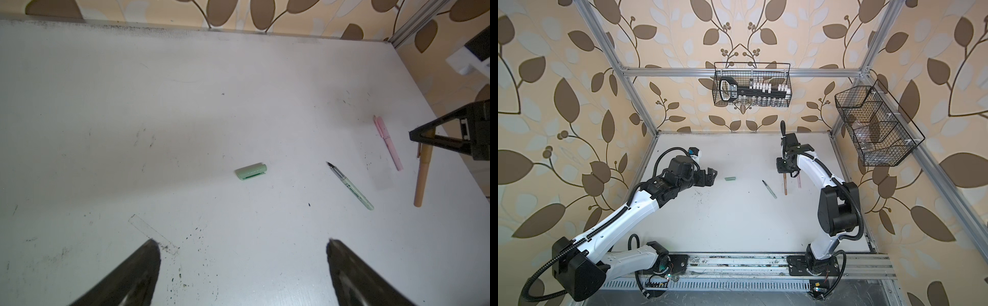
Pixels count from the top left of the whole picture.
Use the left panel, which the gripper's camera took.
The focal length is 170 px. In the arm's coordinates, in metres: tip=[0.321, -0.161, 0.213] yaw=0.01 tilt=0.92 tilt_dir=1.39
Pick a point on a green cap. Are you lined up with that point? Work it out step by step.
Green cap: at (250, 171)
Going straight down, the gripper lands at: (212, 242)
Offset right in the image ≈ 0.062 m
Offset up in the image ≈ 0.109 m
Image right, in the arm's axes = (cos(yaw), sin(yaw)) = (cos(0.01), sin(0.01)) = (1.000, 0.010)
Image up, in the arm's axes = (-sin(yaw), cos(yaw)) = (-0.010, 1.000)
Move = offset right * image right + offset up * image up = 0.062 * (1.000, 0.010) + 0.109 * (-0.010, 1.000) = (0.061, 0.110) m
Goal = tip + move = (0.321, -0.161) + (0.061, 0.110) = (0.382, -0.051) m
Distance to move = sqrt(0.061^2 + 0.110^2) = 0.126 m
Lined up (within 0.02 m)? 0.126 >= 0.02, so no
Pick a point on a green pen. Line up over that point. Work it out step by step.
Green pen: at (351, 186)
Going straight down, the gripper lands at: (212, 242)
Offset right in the image ≈ 0.282 m
Offset up in the image ≈ 0.094 m
Image right, in the arm's axes = (cos(yaw), sin(yaw)) = (cos(0.01), sin(0.01)) = (1.000, 0.010)
Image up, in the arm's axes = (-sin(yaw), cos(yaw)) = (-0.010, 1.000)
Move = offset right * image right + offset up * image up = 0.282 * (1.000, 0.010) + 0.094 * (-0.010, 1.000) = (0.281, 0.097) m
Goal = tip + move = (0.321, -0.161) + (0.281, 0.097) = (0.602, -0.064) m
Distance to move = sqrt(0.281^2 + 0.097^2) = 0.297 m
Already lined up (within 0.02 m)? 0.297 >= 0.02, so no
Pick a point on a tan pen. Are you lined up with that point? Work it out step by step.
Tan pen: at (423, 177)
Going straight down, the gripper lands at: (212, 242)
Offset right in the image ≈ 0.346 m
Offset up in the image ≈ 0.091 m
Image right, in the arm's axes = (cos(yaw), sin(yaw)) = (cos(0.01), sin(0.01)) = (1.000, 0.010)
Image up, in the arm's axes = (-sin(yaw), cos(yaw)) = (-0.010, 1.000)
Move = offset right * image right + offset up * image up = 0.346 * (1.000, 0.010) + 0.091 * (-0.010, 1.000) = (0.345, 0.094) m
Goal = tip + move = (0.321, -0.161) + (0.345, 0.094) = (0.666, -0.067) m
Distance to move = sqrt(0.345^2 + 0.094^2) = 0.358 m
Lined up (within 0.02 m)? 0.358 >= 0.02, so no
